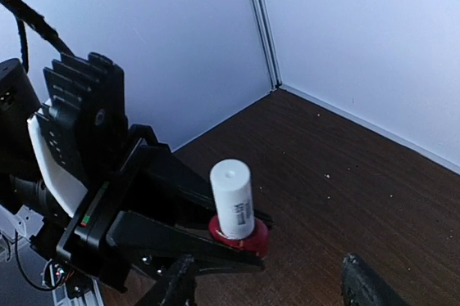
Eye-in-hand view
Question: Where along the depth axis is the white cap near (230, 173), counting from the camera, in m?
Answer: 0.102 metres

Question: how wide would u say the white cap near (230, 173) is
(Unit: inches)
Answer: 0.6 inches

